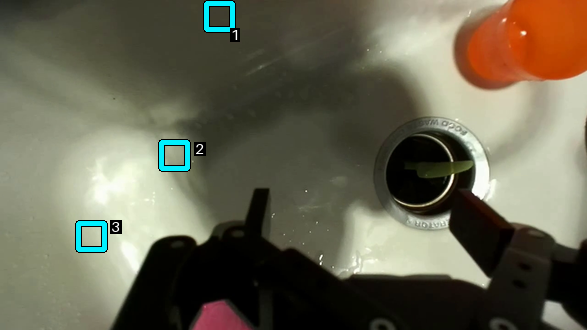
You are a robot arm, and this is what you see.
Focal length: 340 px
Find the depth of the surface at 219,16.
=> About 321 millimeters.
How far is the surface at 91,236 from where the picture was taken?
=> About 322 millimeters.
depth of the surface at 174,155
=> About 332 millimeters.
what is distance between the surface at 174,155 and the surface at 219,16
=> About 140 millimeters.
